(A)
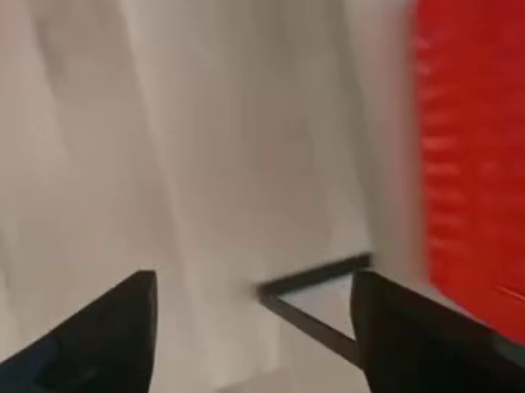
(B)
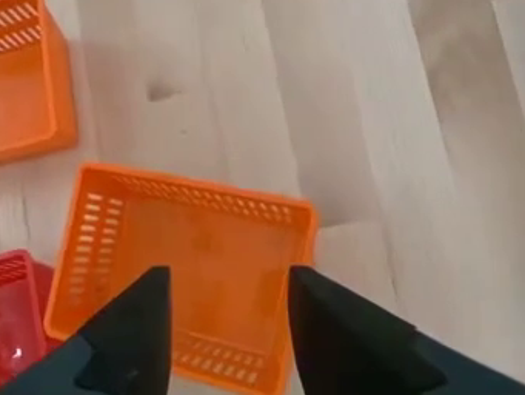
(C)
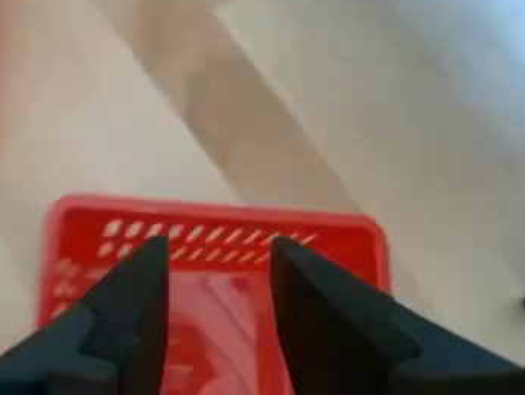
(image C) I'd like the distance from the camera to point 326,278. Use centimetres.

8.8 centimeters

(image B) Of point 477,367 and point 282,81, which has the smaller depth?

Point 477,367

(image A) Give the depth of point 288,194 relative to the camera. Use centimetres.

30.8 centimeters

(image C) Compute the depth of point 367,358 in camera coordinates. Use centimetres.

6.8 centimeters

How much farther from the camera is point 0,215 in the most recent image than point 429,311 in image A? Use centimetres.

9.6 centimeters

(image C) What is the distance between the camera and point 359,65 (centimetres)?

27.0 centimeters

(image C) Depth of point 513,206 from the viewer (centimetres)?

28.6 centimeters

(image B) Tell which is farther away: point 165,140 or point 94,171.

Point 165,140

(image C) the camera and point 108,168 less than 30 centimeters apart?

Yes

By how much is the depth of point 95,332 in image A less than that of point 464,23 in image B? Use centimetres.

27.4 centimeters

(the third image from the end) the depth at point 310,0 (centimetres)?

31.1 centimeters

